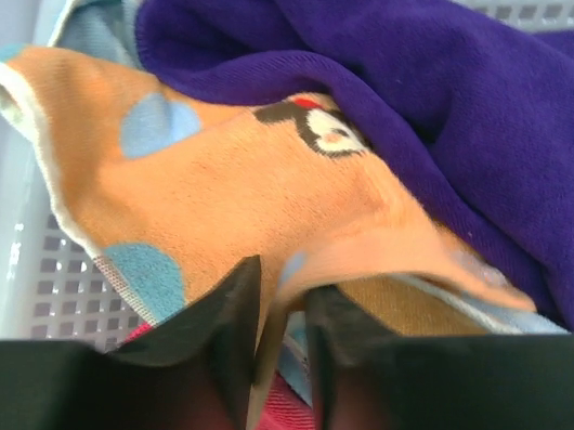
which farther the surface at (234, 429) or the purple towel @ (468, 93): the purple towel @ (468, 93)
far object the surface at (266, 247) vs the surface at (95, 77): the surface at (95, 77)
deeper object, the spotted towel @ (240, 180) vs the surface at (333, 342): the spotted towel @ (240, 180)
